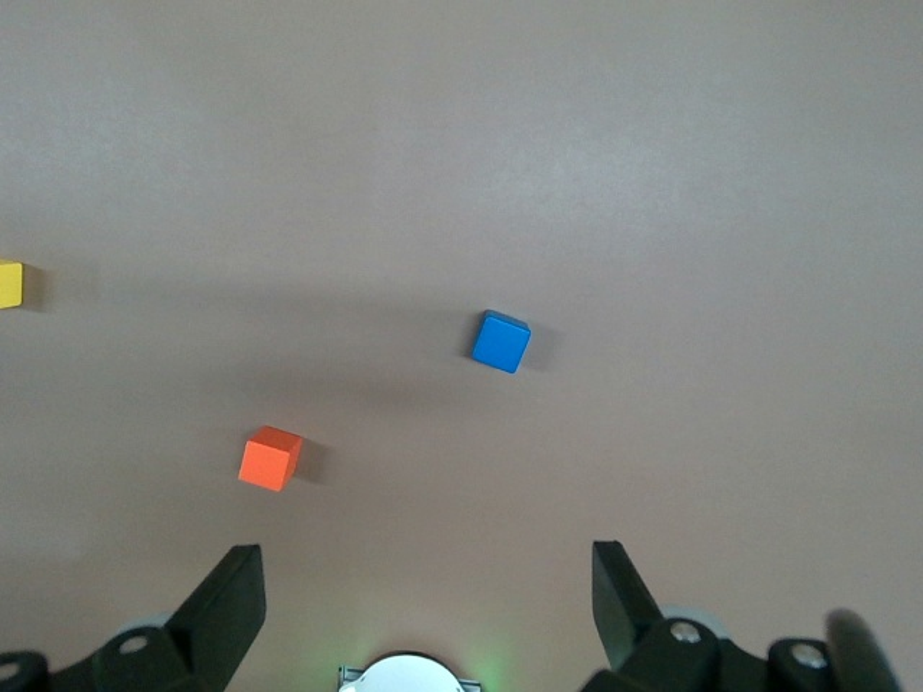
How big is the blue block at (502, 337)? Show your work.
Real size ~ 5.3 cm
Opposite edges: (493, 366), (509, 318)
Apparent size = sqrt((509 - 493)**2 + (366 - 318)**2) = 51 px
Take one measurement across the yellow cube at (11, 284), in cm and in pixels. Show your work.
Real size ~ 5.1 cm
Opposite edges: (11, 261), (11, 306)
Apparent size = 306 - 261 = 45 px
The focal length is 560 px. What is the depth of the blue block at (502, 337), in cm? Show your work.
Depth = focal length * real size / apparent size = 560 * 5.3 / 51 = 58.2 cm
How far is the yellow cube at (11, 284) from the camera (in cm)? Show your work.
Depth = focal length * real size / apparent size = 560 * 5.1 / 45 = 63.5 cm
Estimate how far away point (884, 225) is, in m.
0.590
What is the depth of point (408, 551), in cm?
69.3
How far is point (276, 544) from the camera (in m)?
0.697
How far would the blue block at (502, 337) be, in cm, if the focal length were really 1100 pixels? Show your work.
Depth = focal length * real size / apparent size = 1100 * 5.3 / 51 = 114.3 cm
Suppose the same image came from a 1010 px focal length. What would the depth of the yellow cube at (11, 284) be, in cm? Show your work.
Depth = focal length * real size / apparent size = 1010 * 5.1 / 45 = 114.5 cm
